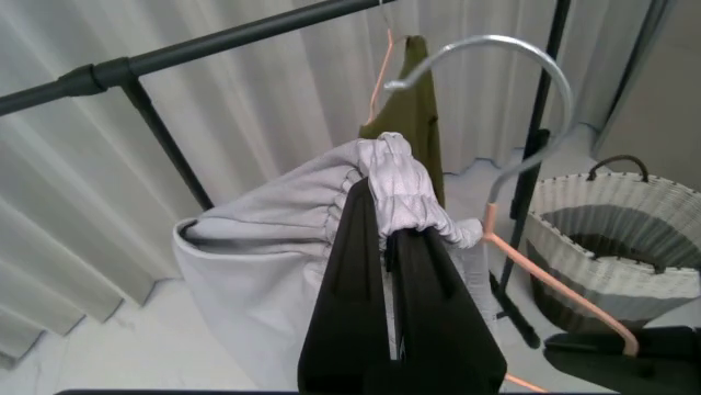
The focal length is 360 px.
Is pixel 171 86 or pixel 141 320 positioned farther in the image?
pixel 141 320

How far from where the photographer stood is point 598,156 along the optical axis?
65.86 inches

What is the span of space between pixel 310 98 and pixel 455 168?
83.6 cm

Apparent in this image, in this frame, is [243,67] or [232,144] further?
[232,144]

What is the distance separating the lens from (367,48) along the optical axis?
1165mm

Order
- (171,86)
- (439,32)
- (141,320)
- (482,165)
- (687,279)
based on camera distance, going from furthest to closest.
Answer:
(482,165)
(141,320)
(439,32)
(171,86)
(687,279)

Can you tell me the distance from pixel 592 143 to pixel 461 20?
1034 millimetres

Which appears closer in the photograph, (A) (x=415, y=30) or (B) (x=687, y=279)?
(B) (x=687, y=279)

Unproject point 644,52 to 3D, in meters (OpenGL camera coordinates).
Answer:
(1.194, 0.600, -1.388)

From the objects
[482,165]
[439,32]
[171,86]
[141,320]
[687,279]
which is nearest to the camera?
[687,279]

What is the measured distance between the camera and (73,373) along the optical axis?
1.353 m

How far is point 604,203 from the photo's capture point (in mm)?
1105

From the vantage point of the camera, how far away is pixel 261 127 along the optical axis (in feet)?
3.996

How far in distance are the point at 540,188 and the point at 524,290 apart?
435 millimetres

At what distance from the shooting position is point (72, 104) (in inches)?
38.71

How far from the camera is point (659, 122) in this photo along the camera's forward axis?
139.1 cm

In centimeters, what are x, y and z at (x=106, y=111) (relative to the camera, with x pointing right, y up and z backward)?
(-70.1, 26.4, -102.2)

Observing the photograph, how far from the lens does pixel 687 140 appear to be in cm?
132.6

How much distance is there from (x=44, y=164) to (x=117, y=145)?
0.223 metres

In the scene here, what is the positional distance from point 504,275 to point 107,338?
5.099 ft

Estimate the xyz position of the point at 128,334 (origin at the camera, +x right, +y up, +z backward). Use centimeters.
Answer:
(-89.0, -54.1, -143.1)

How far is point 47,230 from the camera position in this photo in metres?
1.154

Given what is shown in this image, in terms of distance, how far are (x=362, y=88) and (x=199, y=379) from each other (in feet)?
3.913
